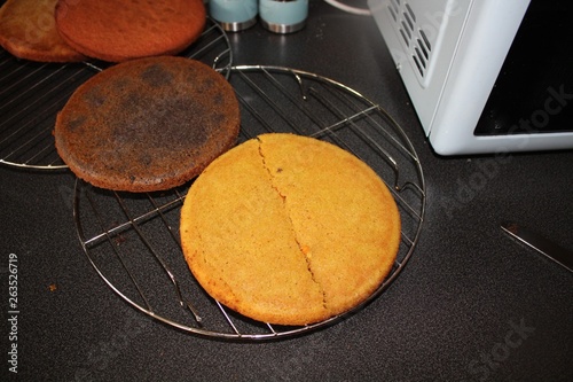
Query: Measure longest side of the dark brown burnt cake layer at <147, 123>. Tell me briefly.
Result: close to 0.183 m
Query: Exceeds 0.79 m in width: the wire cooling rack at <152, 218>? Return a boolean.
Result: false
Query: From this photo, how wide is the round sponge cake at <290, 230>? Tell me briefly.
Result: The round sponge cake at <290, 230>: about 0.195 m.
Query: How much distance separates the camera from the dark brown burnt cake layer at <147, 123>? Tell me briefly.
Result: That's 0.747 m.
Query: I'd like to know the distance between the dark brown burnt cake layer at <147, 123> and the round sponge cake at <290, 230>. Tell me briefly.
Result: approx 0.188 m
